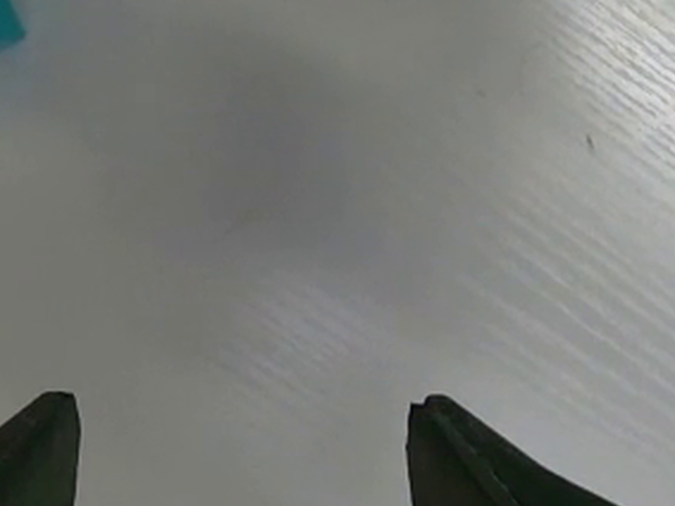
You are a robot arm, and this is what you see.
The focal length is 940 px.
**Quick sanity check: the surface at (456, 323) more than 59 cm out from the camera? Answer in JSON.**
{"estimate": false}

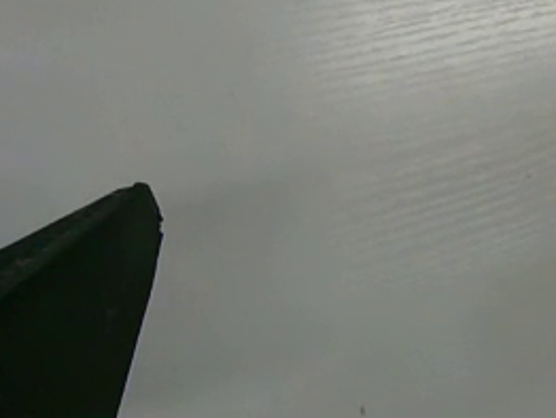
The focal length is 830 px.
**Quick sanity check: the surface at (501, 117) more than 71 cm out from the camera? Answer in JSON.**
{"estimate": false}

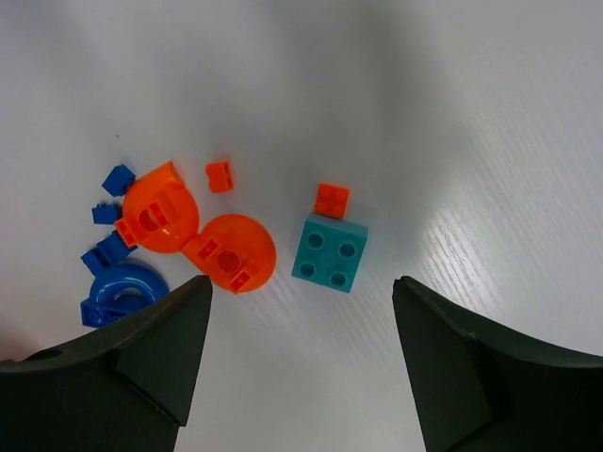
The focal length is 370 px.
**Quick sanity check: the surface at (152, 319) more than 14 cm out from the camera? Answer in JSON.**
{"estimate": false}

